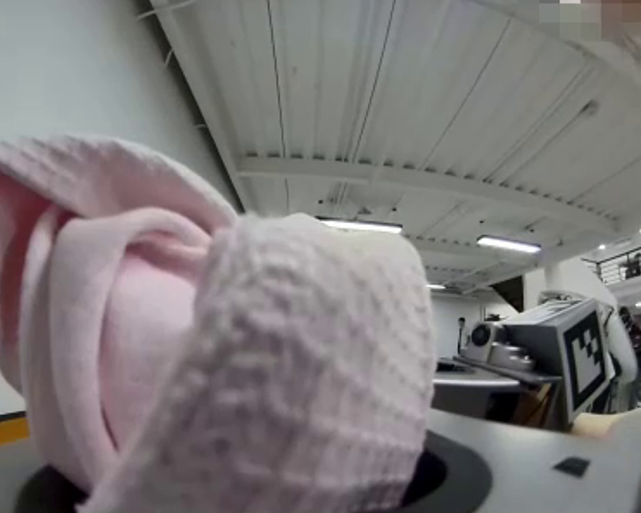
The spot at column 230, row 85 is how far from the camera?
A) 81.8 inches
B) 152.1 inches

A

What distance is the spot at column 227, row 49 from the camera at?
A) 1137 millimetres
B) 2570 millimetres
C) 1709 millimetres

C

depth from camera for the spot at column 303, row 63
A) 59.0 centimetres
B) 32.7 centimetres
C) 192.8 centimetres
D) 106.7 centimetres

C

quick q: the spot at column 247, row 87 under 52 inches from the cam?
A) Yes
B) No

B

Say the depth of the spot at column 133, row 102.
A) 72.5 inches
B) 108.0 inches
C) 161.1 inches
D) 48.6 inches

D

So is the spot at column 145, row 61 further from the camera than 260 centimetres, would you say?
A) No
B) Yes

A

